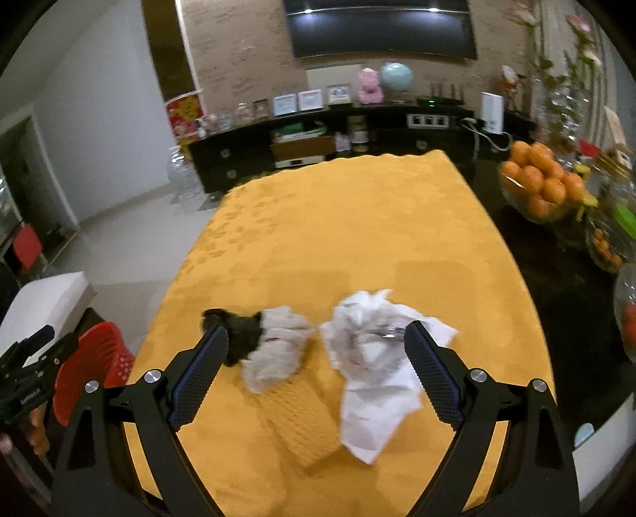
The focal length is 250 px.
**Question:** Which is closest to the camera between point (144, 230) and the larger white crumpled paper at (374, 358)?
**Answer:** larger white crumpled paper at (374, 358)

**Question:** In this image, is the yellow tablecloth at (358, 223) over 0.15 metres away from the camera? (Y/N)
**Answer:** Y

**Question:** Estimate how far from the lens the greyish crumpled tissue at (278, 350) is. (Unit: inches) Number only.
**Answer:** 7.8

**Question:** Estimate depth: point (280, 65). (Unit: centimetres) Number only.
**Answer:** 125.5

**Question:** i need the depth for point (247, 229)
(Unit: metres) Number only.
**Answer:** 0.421

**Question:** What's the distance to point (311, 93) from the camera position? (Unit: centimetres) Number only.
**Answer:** 111.9

